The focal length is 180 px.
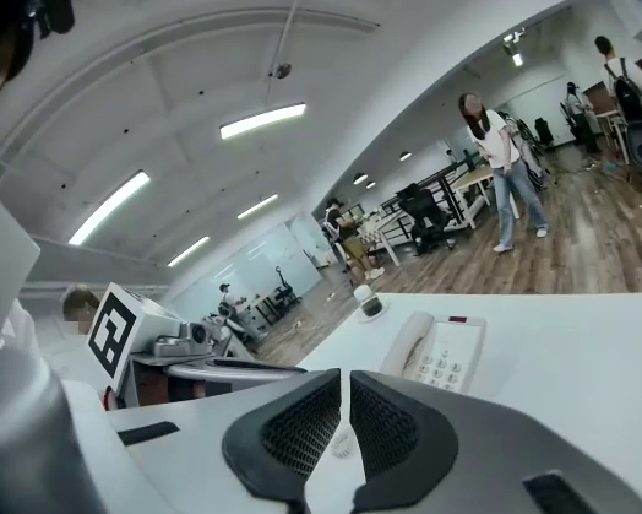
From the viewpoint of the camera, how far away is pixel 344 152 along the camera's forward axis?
144.09 inches

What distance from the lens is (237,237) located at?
5.024 metres

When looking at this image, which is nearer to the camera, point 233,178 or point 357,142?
point 357,142

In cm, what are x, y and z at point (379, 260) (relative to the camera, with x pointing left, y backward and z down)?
(-123.8, -383.5, 6.6)

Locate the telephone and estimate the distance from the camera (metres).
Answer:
(436, 350), 0.259 metres

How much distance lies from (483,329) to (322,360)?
497mm

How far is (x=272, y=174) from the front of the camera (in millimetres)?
5213

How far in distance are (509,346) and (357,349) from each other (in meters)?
0.400

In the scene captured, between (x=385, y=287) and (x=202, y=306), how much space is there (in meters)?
4.682

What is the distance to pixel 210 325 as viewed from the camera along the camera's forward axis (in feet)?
9.418

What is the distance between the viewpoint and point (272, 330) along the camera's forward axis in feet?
13.952

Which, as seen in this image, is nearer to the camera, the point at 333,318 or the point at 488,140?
the point at 488,140

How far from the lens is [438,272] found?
192.6cm

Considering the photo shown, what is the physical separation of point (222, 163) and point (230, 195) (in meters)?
1.398

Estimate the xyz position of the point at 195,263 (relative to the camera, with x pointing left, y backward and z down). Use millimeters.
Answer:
(3403, -4650, 94)

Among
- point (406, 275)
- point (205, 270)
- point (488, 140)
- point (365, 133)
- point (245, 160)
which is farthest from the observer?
point (205, 270)

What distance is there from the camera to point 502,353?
0.658 ft

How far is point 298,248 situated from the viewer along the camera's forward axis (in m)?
5.533
